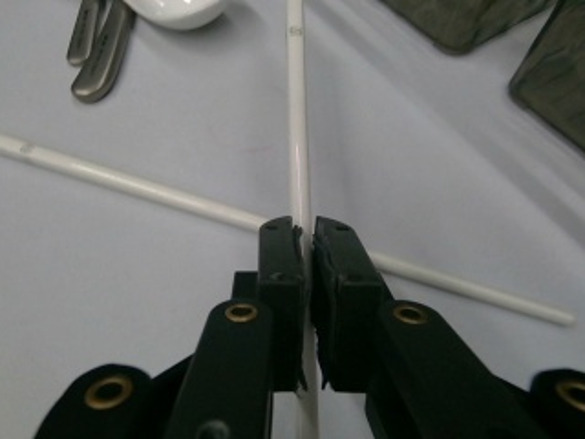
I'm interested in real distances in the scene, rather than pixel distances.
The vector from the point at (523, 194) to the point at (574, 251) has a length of 2.6 cm.
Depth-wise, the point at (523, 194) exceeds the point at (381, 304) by 8.3 cm.
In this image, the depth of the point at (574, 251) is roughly 14.6 cm.
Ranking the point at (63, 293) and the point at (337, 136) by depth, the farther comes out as the point at (337, 136).
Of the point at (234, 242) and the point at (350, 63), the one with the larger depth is the point at (350, 63).
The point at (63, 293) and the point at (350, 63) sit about 15.8 cm from each other.
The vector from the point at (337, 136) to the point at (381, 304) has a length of 10.9 cm.
